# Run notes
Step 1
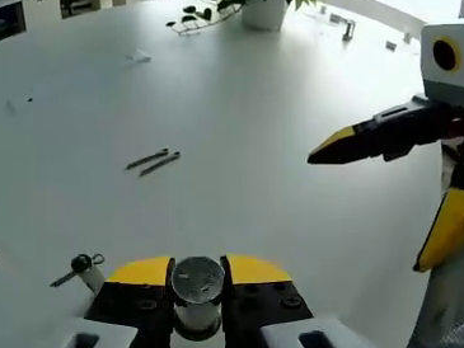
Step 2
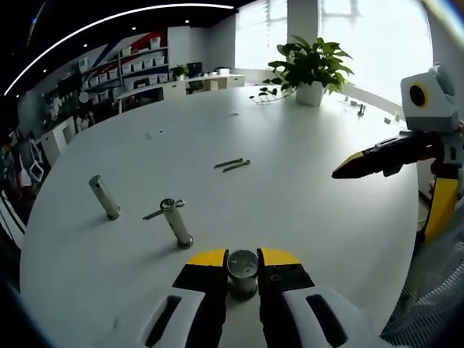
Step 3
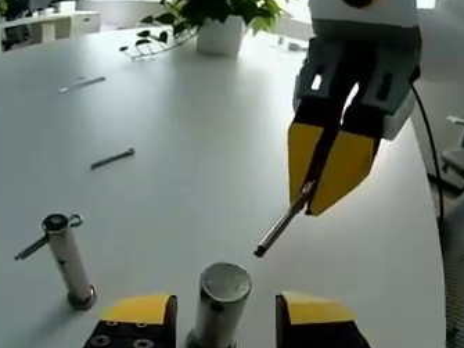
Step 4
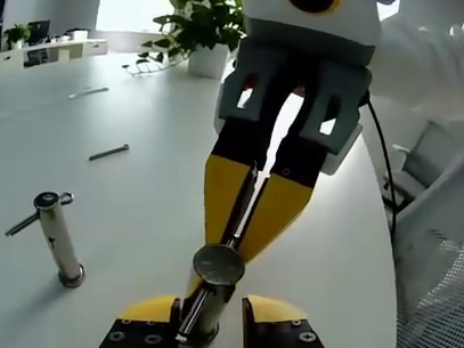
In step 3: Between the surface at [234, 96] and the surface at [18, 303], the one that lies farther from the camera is the surface at [234, 96].
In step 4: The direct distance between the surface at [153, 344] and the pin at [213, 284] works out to 3.1 cm.
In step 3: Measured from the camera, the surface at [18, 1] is 235.4 cm away.
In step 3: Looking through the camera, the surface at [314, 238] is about 23.1 cm away.
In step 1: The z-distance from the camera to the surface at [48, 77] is 40.5 cm.
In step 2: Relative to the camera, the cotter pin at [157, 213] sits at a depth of 12.9 cm.
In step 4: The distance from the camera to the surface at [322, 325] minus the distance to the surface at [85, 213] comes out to -2.9 cm.
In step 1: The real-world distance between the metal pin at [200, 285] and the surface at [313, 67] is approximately 57.5 cm.
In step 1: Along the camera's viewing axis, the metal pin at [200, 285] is 9.4 cm out.
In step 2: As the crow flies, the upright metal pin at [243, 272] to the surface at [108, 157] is 43.3 cm.
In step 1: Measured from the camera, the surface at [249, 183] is 28.6 cm away.
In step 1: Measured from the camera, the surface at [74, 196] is 23.8 cm away.
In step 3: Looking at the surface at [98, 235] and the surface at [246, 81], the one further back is the surface at [246, 81].
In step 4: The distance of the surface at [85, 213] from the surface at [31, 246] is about 5.2 cm.
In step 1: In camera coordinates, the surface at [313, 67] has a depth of 55.7 cm.
